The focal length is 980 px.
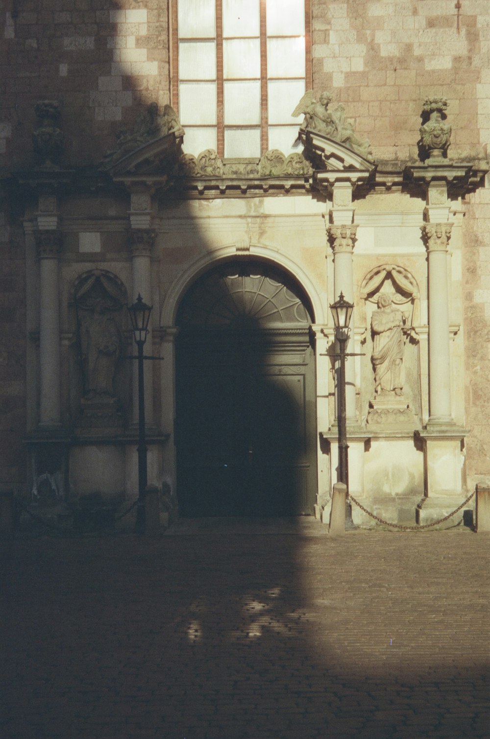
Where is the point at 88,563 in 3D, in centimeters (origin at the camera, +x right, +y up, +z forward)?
(-192, -239, 1205)

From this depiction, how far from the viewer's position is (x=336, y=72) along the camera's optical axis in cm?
1633

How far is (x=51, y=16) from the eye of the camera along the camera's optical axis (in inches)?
647

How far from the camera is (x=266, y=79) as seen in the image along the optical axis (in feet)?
55.0

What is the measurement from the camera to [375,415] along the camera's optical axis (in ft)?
52.4

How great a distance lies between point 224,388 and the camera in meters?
16.8

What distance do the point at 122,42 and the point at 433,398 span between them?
787 centimetres

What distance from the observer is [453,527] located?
15.2 meters

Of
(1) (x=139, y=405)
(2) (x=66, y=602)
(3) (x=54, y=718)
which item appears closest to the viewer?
(3) (x=54, y=718)

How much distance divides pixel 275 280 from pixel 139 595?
312 inches

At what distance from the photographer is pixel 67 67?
16.4m

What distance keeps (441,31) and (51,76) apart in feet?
21.5

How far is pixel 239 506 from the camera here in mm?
16688

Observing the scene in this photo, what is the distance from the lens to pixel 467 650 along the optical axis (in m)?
7.86

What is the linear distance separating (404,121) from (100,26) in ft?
17.5

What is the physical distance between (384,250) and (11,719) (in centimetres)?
1134

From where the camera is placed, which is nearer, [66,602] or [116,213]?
[66,602]

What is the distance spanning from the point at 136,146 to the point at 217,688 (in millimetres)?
10568

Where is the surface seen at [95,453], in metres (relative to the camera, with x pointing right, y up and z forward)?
(-2.45, -1.37, 15.99)

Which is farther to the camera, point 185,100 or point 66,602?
point 185,100

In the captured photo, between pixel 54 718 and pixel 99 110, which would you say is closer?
pixel 54 718

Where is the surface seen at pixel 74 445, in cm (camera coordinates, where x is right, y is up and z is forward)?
(-279, -124, 1598)

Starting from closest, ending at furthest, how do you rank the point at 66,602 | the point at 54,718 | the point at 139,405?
1. the point at 54,718
2. the point at 66,602
3. the point at 139,405
